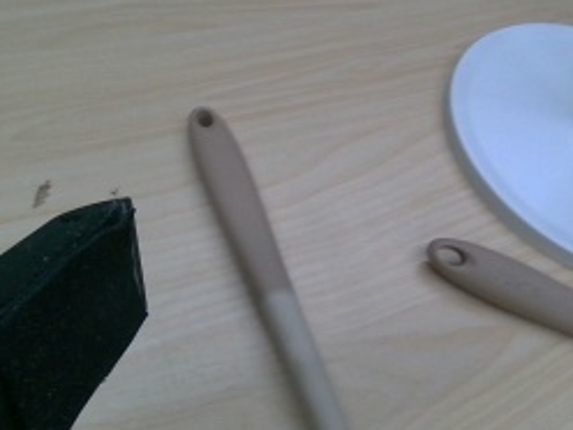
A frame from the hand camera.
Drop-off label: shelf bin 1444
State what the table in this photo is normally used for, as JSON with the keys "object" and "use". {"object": "table", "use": "holding things on a flat surface"}
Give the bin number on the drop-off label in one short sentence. The drop-off label says bin 1444.
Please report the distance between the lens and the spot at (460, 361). It's 8.8 inches away.
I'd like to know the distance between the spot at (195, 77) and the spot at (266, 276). Around 5.7 inches.
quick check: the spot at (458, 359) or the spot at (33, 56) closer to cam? Going with the spot at (458, 359).
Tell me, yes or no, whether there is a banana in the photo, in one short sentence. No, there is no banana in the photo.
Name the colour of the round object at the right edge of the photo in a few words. White with a bluish tint
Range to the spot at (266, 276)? Depth: 8.7 inches.
